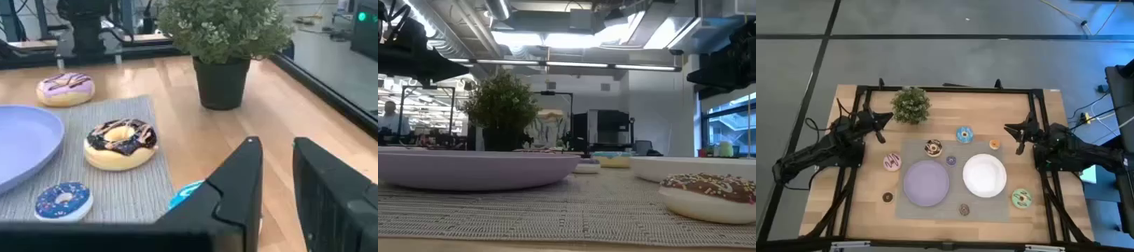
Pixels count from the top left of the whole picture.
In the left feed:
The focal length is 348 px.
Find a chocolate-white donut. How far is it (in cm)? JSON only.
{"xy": [120, 142], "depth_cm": 38.9}
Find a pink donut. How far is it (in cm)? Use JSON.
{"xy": [65, 87], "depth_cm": 52.4}
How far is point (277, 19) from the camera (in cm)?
46.7
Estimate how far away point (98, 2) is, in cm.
65.3
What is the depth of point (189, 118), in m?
0.510
